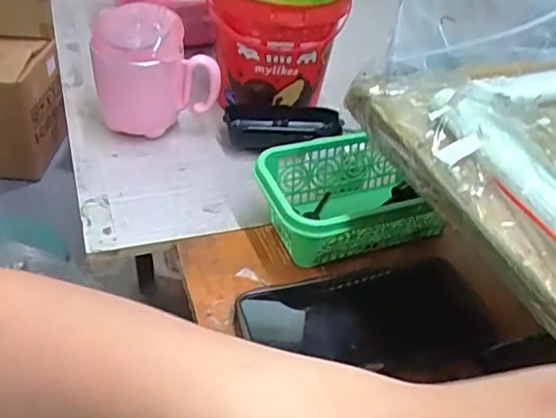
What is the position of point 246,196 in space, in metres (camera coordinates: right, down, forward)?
(-0.026, -0.010, 0.466)

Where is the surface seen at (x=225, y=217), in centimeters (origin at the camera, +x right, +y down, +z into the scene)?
(-4.2, 0.6, 44.6)

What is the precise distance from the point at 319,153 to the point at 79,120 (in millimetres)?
246

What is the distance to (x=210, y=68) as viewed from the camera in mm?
491

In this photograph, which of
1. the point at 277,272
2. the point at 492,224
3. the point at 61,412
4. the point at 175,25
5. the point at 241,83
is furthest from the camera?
the point at 241,83

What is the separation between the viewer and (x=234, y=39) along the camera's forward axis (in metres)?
0.50

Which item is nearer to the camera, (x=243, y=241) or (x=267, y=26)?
(x=243, y=241)

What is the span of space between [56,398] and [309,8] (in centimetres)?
39.3

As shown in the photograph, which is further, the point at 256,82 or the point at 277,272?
the point at 256,82

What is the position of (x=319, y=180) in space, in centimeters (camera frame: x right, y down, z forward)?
(3.4, -2.3, 45.7)

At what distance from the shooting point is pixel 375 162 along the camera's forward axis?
0.47m

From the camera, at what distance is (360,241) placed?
0.41 m

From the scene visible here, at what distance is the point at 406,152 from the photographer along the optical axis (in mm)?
314

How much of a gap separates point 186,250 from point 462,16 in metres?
0.43

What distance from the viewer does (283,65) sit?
20.14 inches

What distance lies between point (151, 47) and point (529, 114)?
0.29 m

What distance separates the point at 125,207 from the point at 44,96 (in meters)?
1.00

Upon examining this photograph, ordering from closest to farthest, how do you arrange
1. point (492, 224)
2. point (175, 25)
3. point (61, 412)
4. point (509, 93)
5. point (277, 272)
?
point (61, 412)
point (492, 224)
point (509, 93)
point (277, 272)
point (175, 25)

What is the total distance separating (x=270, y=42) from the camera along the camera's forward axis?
49.0cm

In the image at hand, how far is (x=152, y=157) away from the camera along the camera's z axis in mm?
494

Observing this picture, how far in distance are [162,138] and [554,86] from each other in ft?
1.07

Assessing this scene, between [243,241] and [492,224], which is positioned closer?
[492,224]

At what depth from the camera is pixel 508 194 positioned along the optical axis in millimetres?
272
